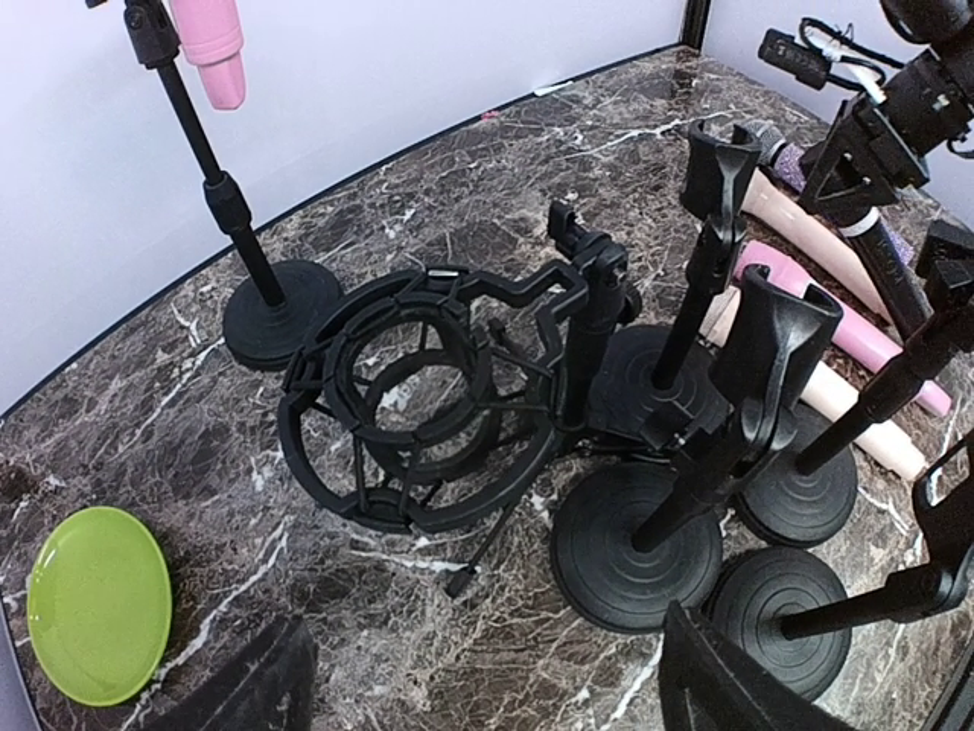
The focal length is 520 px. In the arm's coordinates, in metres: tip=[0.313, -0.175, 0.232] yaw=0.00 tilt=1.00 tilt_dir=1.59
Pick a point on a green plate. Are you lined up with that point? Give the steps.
Green plate: pixel (99, 597)
Going straight down, the gripper lands at: (497, 663)
Error right in the picture ~ -0.292 m
Error up in the picture ~ 0.015 m
Picture right, in the arm's axes = (cos(yaw), sin(yaw)) = (cos(0.00), sin(0.00)) = (1.000, 0.000)
Picture up, in the arm's axes = (-sin(yaw), cos(yaw)) = (0.000, 1.000)
Move = error right * picture right + error up * picture up = -0.292 * (1.000, 0.000) + 0.015 * (0.000, 1.000) = (-0.292, 0.015) m
New position = tip + move = (0.313, -0.175) + (-0.292, 0.015) = (0.021, -0.160) m
Distance to move = sqrt((-0.292)**2 + 0.015**2) = 0.292 m
Lined up (within 0.02 m)? 0.292 >= 0.02, so no
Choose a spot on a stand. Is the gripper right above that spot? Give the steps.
Stand: pixel (285, 297)
Going straight down, the gripper lands at: (497, 663)
Error right in the picture ~ -0.165 m
Error up in the picture ~ 0.267 m
Picture right, in the arm's axes = (cos(yaw), sin(yaw)) = (cos(0.00), sin(0.00)) = (1.000, 0.000)
Picture up, in the arm's axes = (-sin(yaw), cos(yaw)) = (0.000, 1.000)
Move = error right * picture right + error up * picture up = -0.165 * (1.000, 0.000) + 0.267 * (0.000, 1.000) = (-0.165, 0.267) m
New position = tip + move = (0.313, -0.175) + (-0.165, 0.267) = (0.148, 0.092) m
Distance to move = sqrt((-0.165)**2 + 0.267**2) = 0.314 m
Lined up (within 0.02 m)? 0.314 >= 0.02, so no
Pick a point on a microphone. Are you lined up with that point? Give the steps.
Microphone: pixel (207, 23)
Going straight down, the gripper lands at: (497, 663)
Error right in the picture ~ -0.126 m
Error up in the picture ~ 0.236 m
Picture right, in the arm's axes = (cos(yaw), sin(yaw)) = (cos(0.00), sin(0.00)) = (1.000, 0.000)
Picture up, in the arm's axes = (-sin(yaw), cos(yaw)) = (0.000, 1.000)
Move = error right * picture right + error up * picture up = -0.126 * (1.000, 0.000) + 0.236 * (0.000, 1.000) = (-0.126, 0.236) m
New position = tip + move = (0.313, -0.175) + (-0.126, 0.236) = (0.187, 0.061) m
Distance to move = sqrt((-0.126)**2 + 0.236**2) = 0.268 m
Lined up (within 0.02 m)? 0.268 >= 0.02, so no
